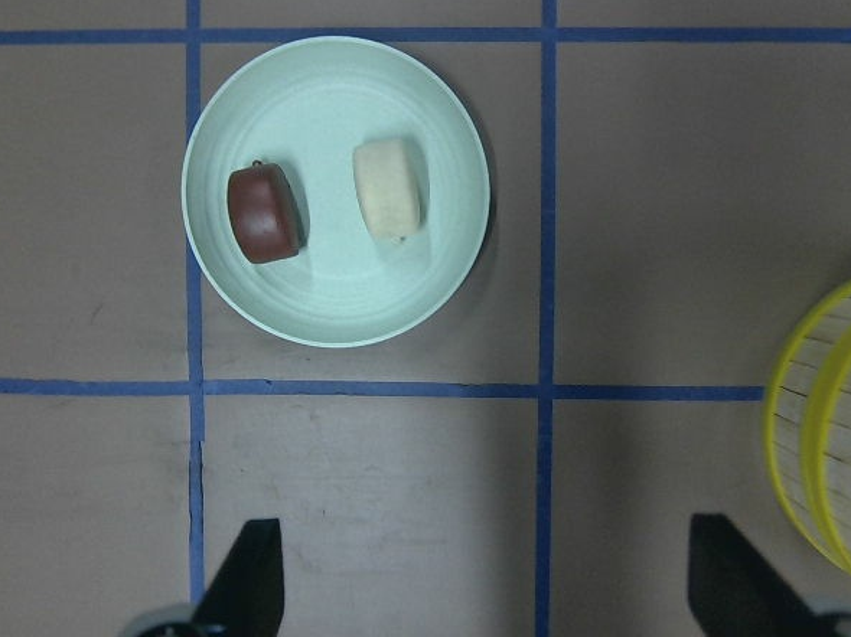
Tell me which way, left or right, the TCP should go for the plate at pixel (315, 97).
Left, that's it.

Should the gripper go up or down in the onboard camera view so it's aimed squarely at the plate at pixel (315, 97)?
In the picture, up.

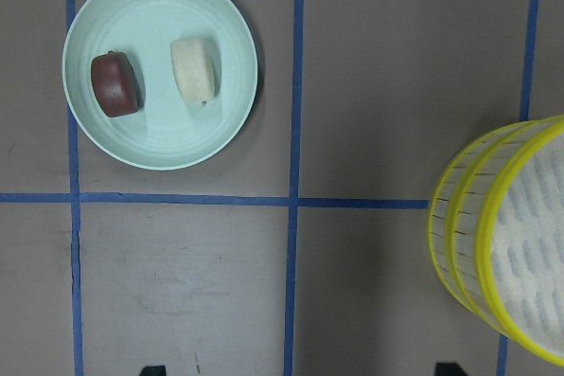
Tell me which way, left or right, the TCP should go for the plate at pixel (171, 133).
Left, that's it.

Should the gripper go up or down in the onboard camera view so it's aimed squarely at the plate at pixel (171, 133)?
In the picture, up.

